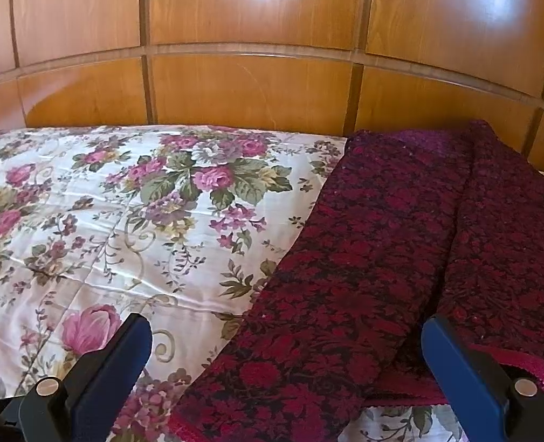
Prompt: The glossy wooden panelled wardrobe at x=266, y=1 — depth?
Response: It's about 18.1 inches away.

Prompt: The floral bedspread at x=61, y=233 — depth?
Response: It's about 13.4 inches away.

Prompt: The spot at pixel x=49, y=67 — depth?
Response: It's about 22.7 inches away.

